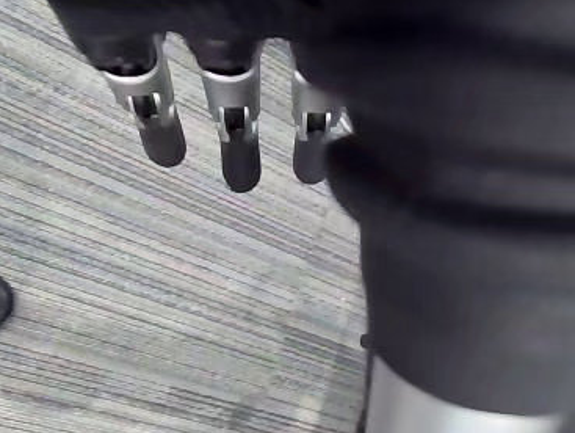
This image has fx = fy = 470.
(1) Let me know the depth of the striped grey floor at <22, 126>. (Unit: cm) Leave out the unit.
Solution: 53.1
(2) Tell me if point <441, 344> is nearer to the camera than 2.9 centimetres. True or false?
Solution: false
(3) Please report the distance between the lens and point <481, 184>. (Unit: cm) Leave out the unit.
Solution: 6.2
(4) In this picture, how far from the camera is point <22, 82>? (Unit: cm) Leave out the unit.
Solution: 53.6
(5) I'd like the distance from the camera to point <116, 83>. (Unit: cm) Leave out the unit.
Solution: 14.0
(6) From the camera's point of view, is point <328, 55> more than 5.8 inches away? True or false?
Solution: false
